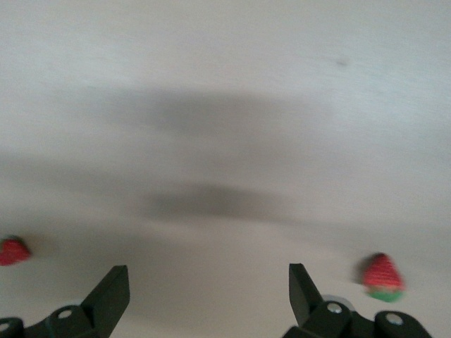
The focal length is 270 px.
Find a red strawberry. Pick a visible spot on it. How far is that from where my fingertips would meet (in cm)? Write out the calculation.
Where the fingertips would meet: at (209, 269), depth ≈ 16.4 cm
Red strawberry: at (15, 253), depth ≈ 31.9 cm
Ahead = object depth − fingertip depth = 31.9 − 16.4 = 15.5 cm
Right of the fingertips ≈ -24.0 cm
Down from the fingertips ≈ 3.8 cm
Straight-line distance = √(ahead² + right² + down²) = √(15.5² + (-24.0)² + 3.8²) = 28.8 cm
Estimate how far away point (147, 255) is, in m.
0.300
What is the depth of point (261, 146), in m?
0.246
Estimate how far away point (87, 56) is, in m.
0.256
